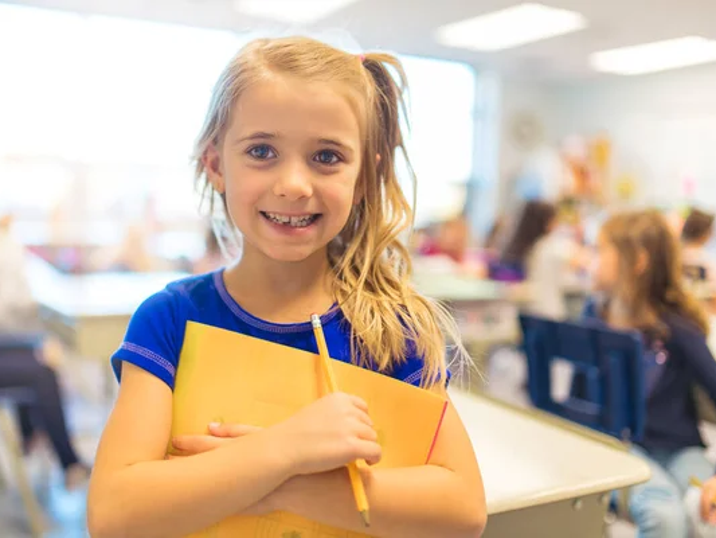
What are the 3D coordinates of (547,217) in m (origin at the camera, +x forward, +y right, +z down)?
(4.58, 1.21, -0.33)

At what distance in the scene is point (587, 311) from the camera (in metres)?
2.33

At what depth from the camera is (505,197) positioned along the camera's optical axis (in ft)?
28.5

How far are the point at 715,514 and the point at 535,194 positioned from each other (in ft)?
22.5

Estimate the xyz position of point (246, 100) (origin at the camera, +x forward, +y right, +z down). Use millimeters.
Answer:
(822, -129, -195)

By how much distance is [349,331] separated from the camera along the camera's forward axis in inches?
34.6

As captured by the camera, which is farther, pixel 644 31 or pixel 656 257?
pixel 644 31

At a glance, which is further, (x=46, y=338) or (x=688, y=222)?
(x=688, y=222)

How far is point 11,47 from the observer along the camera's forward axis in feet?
18.7

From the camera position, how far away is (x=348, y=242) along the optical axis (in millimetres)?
978

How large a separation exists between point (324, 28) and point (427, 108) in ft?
23.2

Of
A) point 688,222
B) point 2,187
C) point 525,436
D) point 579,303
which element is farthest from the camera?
point 2,187

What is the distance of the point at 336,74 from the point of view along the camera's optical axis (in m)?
0.84

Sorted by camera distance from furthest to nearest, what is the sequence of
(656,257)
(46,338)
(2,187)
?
(2,187), (46,338), (656,257)

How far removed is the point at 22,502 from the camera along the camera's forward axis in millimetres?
2787

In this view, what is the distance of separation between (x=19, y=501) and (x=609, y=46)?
6282 millimetres

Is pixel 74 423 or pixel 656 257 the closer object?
pixel 656 257

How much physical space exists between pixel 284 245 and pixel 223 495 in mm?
285

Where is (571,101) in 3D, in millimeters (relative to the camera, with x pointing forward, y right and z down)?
(9081, 2708, -2121)

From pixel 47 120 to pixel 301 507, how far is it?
19.4 ft

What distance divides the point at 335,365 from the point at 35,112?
5802 millimetres

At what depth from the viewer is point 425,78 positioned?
7810 mm

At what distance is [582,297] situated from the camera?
189 inches
